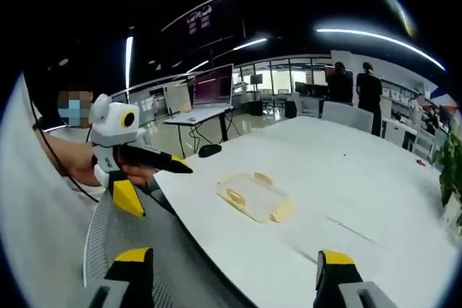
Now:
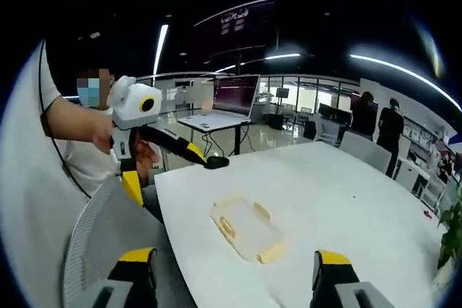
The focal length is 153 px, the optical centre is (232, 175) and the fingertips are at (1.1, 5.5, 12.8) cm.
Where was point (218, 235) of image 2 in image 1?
[228, 207]
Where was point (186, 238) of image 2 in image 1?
[199, 218]
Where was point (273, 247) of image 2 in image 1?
[282, 207]
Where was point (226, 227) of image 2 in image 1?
[234, 198]
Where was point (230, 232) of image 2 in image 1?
[240, 201]
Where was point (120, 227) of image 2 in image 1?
[134, 223]
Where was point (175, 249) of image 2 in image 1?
[192, 231]
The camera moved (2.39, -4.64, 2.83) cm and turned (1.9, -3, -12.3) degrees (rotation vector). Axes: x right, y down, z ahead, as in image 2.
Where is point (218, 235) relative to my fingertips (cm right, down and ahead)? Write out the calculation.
Match in image 1: (228, 207)
Lens distortion: too large to triangulate
Depth by eye ≈ 32.0 cm
Right of the camera ≈ -3.1 cm
Down from the camera ≈ 13.3 cm
From the fingertips = (right, down, depth) − fingertips = (-3.1, 13.3, 32.0) − (1.1, 5.5, 12.8) = (-4.2, 7.8, 19.2) cm
Between the fingers? no
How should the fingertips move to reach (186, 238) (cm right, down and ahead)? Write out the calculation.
Match in image 1: (199, 218)
Lens distortion: too large to triangulate
Depth by eye ≈ 30.4 cm
Right of the camera ≈ -10.0 cm
Down from the camera ≈ 13.9 cm
From the fingertips = (right, down, depth) − fingertips = (-10.0, 13.9, 30.4) − (1.1, 5.5, 12.8) = (-11.1, 8.4, 17.6) cm
Between the fingers? no
